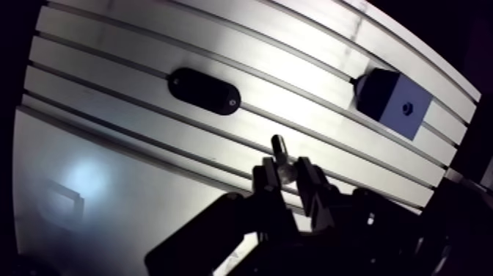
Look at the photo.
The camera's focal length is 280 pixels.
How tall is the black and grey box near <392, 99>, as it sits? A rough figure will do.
about 3in

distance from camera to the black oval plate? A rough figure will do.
about 14in

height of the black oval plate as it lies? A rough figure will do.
about 1in

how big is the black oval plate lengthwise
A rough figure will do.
about 4in

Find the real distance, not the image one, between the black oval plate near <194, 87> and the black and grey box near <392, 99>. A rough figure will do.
about 10in

